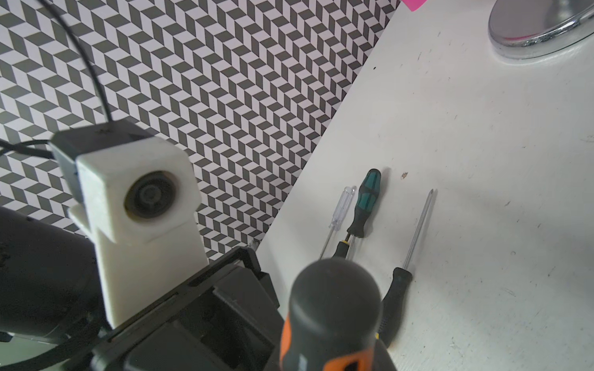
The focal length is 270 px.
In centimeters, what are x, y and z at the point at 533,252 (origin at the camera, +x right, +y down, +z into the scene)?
(18.9, 5.0, 20.1)

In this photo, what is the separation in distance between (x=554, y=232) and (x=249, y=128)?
0.527 m

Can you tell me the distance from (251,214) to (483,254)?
508mm

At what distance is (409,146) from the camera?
364 millimetres

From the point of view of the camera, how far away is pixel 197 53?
1.729ft

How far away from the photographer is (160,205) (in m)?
0.106

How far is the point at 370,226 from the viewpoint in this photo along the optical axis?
354 mm

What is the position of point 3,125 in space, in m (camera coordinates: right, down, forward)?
(-0.482, -0.091, 0.460)

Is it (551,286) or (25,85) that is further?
(25,85)

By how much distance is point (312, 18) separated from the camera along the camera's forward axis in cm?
58.1

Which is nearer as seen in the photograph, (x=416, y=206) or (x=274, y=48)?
(x=416, y=206)

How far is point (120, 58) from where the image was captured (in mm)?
489

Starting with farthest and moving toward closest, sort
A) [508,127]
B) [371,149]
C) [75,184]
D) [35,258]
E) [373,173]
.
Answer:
[371,149]
[373,173]
[508,127]
[35,258]
[75,184]

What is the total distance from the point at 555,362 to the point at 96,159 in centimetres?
27.9

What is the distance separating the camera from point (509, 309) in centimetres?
19.7

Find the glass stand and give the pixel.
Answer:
[570,20]

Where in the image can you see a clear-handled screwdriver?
[341,209]

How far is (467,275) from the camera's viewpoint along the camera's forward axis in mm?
231

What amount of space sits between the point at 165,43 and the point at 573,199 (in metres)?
0.606
